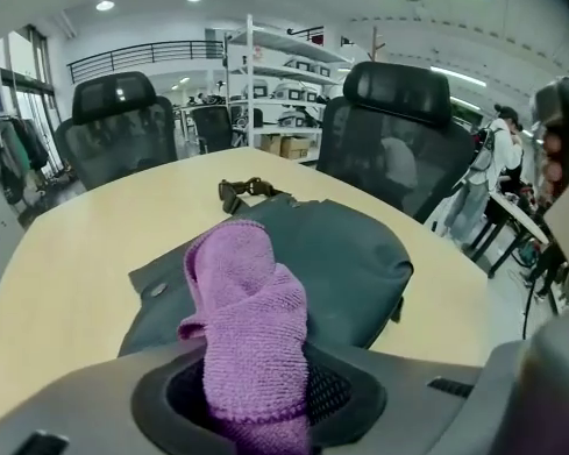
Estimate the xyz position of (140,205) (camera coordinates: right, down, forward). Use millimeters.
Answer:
(-357, -66, 355)

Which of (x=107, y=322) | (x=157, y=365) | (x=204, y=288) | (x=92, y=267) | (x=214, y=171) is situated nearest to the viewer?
(x=157, y=365)

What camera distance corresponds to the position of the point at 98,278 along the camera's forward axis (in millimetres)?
179

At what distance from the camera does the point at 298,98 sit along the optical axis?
2309 mm

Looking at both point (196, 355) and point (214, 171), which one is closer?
point (196, 355)

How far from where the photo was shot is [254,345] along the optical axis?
0.069 m

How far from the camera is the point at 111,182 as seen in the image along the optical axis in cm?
47.9

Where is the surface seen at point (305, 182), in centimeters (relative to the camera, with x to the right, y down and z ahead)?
(6.1, -13.0, 50.8)

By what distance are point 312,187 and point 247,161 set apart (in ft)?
0.992

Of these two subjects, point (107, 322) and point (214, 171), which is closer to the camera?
point (107, 322)

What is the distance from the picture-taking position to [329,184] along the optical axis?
1.687ft

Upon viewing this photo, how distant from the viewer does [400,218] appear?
1.348 feet

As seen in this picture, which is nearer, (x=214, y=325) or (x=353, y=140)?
(x=214, y=325)

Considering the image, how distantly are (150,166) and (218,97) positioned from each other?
311.9 cm

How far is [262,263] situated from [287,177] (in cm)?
46.0

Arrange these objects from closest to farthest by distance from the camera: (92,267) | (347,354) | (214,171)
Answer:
(347,354), (92,267), (214,171)

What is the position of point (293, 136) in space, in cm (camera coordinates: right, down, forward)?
(16.9, -139.2, 261.5)

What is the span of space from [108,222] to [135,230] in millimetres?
111

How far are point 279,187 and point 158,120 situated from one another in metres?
0.692

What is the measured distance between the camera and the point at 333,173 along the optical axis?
27.38 inches

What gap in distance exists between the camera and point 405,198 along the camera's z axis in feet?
1.759

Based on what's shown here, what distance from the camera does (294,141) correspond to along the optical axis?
98.57 inches

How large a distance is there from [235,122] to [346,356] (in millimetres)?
2674
